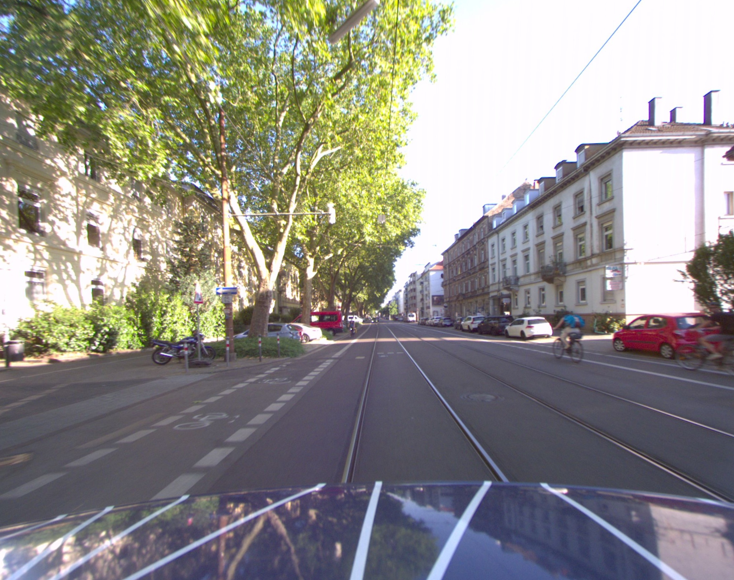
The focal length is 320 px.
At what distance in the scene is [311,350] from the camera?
18.1 meters

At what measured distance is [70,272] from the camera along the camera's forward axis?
17823mm

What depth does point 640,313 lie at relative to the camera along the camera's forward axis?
19.5m

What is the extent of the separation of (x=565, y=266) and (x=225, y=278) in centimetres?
3321

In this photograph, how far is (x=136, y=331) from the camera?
681 inches

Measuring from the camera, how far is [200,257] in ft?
76.2

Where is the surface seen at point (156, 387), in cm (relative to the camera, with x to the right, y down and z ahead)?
(-568, 268, 876)

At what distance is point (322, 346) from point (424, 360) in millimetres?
10239

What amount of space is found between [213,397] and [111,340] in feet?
37.4

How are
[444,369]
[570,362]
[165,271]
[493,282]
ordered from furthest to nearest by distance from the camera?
[493,282] → [165,271] → [570,362] → [444,369]

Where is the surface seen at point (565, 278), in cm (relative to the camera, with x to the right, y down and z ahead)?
(1657, -87, 2624)

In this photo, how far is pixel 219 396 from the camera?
295 inches

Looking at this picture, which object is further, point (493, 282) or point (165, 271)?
point (493, 282)

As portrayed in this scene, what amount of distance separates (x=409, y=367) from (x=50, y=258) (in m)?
18.7

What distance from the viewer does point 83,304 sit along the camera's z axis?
723 inches

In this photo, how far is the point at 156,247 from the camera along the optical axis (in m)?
25.0

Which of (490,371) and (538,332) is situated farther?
(538,332)

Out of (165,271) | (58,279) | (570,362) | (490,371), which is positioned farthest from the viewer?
(165,271)

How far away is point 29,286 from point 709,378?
2609cm

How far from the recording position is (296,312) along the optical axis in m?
51.8

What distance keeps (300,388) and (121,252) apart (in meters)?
20.2

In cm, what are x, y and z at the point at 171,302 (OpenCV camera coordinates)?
(-1279, 91, 2172)

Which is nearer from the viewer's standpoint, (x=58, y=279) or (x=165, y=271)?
(x=58, y=279)
